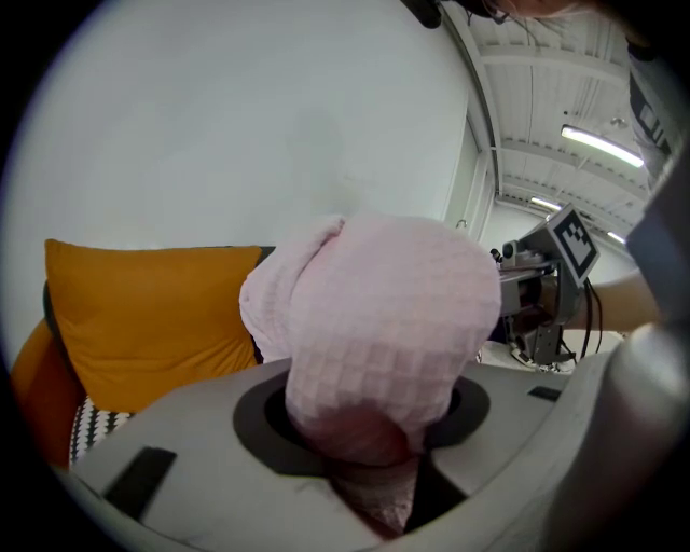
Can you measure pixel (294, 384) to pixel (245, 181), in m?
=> around 0.58 metres
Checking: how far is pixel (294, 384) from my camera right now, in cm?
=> around 7 centimetres
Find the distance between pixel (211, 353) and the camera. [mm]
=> around 261 millimetres
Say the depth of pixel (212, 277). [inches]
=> around 11 inches
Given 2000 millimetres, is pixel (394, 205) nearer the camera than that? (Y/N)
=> Y
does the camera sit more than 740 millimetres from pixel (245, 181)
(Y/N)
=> N
